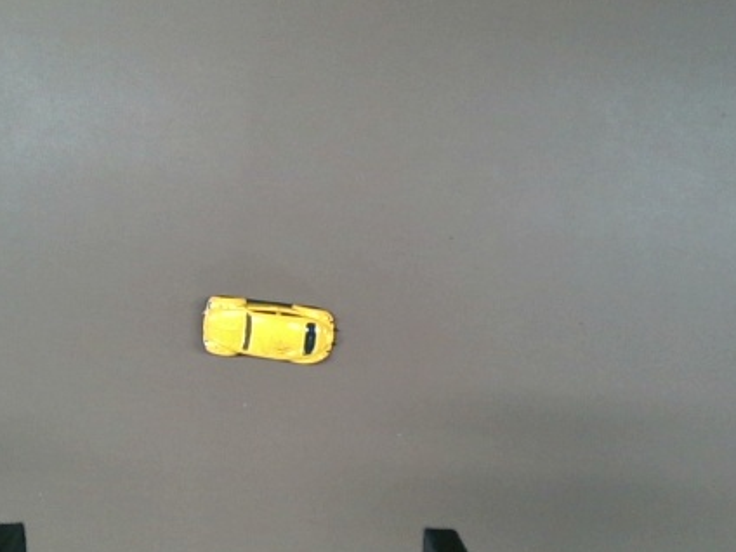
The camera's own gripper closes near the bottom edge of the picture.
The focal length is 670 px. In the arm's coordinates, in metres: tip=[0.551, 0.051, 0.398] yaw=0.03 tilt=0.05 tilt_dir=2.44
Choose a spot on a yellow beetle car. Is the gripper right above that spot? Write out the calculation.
Yellow beetle car: at (295, 334)
Where the gripper would land: (275, 336)
Error right in the image ~ 0.016 m
Error up in the image ~ 0.003 m
Image right, in the arm's axes = (cos(yaw), sin(yaw)) = (cos(0.03), sin(0.03)) = (1.000, 0.030)
Image up, in the arm's axes = (-sin(yaw), cos(yaw)) = (-0.030, 1.000)
Move = error right * image right + error up * image up = 0.016 * (1.000, 0.030) + 0.003 * (-0.030, 1.000) = (0.016, 0.003) m
New position = tip + move = (0.551, 0.051) + (0.016, 0.003) = (0.567, 0.054) m
Distance to move = sqrt(0.016**2 + 0.003**2) = 0.016 m
Lined up (within 0.02 m)? 0.016 < 0.02, so yes
